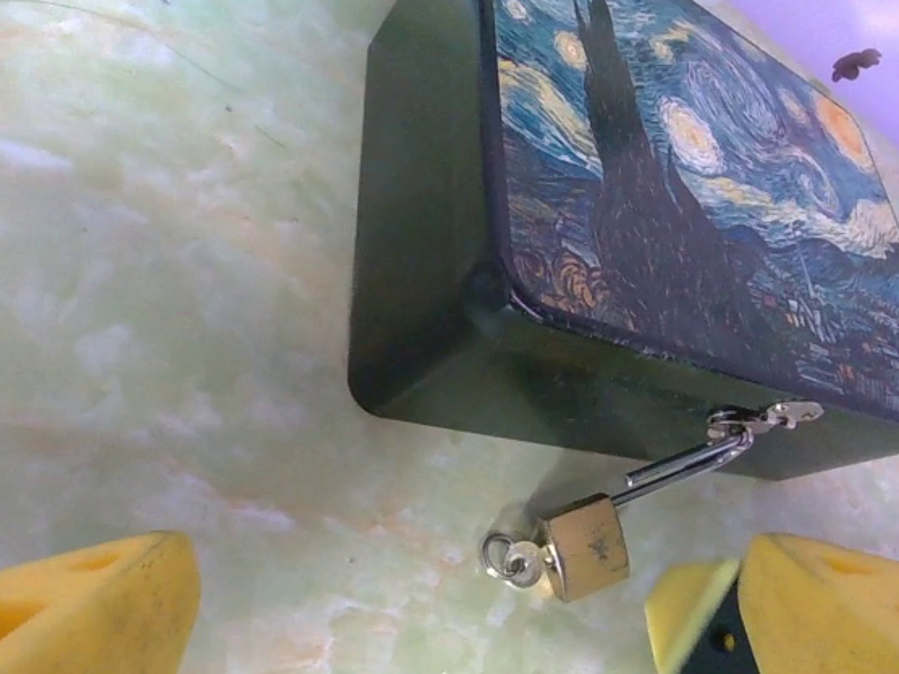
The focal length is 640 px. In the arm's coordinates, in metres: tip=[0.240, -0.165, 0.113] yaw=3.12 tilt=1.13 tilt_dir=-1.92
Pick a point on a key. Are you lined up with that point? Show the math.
Key: pixel (524, 564)
Where the gripper would land, going straight down: (256, 590)
Gap right in the image ~ 0.089 m
Gap up in the image ~ 0.015 m
Image right, in the arm's axes = (cos(yaw), sin(yaw)) = (cos(3.12), sin(3.12)) = (-1.000, 0.022)
Image up, in the arm's axes = (-sin(yaw), cos(yaw)) = (-0.022, -1.000)
Move = gap right * image right + gap up * image up = 0.089 * (-1.000, 0.022) + 0.015 * (-0.022, -1.000) = (-0.089, -0.013) m
Goal = tip + move = (0.240, -0.165) + (-0.089, -0.013) = (0.151, -0.178) m
Length of the move = sqrt((-0.089)**2 + (-0.013)**2) = 0.090 m
Lined up (within 0.02 m)? 0.090 >= 0.02, so no
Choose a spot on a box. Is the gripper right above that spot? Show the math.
Box: pixel (671, 181)
Where the gripper would land, going straight down: (256, 590)
Gap right in the image ~ 0.081 m
Gap up in the image ~ 0.118 m
Image right, in the arm's axes = (cos(yaw), sin(yaw)) = (cos(3.12), sin(3.12)) = (-1.000, 0.022)
Image up, in the arm's axes = (-sin(yaw), cos(yaw)) = (-0.022, -1.000)
Move = gap right * image right + gap up * image up = 0.081 * (-1.000, 0.022) + 0.118 * (-0.022, -1.000) = (-0.084, -0.116) m
Goal = tip + move = (0.240, -0.165) + (-0.084, -0.116) = (0.156, -0.281) m
Length of the move = sqrt((-0.084)**2 + (-0.116)**2) = 0.143 m
Lined up (within 0.02 m)? 0.143 >= 0.02, so no
